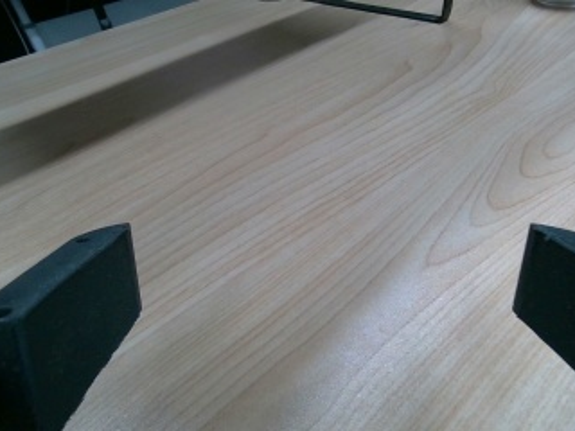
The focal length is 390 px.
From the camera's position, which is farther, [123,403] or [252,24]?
[252,24]

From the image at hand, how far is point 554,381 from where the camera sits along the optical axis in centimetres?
6.8

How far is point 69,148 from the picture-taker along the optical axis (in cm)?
14.9

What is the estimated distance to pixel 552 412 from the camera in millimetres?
65

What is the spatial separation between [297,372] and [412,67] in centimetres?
14.3

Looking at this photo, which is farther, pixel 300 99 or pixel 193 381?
pixel 300 99

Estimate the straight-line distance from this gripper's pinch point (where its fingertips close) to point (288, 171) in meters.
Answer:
0.025

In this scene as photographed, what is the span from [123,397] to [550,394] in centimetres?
7.7

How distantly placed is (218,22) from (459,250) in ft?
0.719

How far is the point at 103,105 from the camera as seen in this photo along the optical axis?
174 millimetres

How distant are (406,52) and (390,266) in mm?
129

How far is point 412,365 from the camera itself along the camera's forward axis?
73mm

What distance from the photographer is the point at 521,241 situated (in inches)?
3.62

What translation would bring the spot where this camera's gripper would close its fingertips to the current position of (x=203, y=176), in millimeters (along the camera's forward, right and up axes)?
(12, -36, 20)

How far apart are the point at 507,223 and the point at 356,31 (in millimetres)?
151

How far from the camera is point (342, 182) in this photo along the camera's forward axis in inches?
4.55

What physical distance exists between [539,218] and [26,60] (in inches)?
10.69

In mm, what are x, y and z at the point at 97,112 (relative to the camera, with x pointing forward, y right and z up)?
(169, -83, 45)

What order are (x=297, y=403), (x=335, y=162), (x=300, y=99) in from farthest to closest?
(x=300, y=99) → (x=335, y=162) → (x=297, y=403)

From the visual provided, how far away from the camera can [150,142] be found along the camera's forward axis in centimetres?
14.5

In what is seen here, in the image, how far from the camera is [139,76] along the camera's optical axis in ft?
0.634

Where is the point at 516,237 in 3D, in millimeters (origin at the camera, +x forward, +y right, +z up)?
(93, 55, -5)

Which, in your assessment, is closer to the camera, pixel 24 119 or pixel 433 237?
pixel 433 237

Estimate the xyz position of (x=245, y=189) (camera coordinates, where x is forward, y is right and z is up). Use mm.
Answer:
(118, -13, 8)

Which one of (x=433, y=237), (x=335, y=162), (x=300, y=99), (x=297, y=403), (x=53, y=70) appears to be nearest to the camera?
(x=297, y=403)

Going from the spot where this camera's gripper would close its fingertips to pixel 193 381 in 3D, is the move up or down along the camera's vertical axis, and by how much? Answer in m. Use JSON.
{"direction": "down", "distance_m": 0.025}

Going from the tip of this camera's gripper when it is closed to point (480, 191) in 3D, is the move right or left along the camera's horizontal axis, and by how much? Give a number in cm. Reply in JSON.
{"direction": "right", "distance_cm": 4.4}
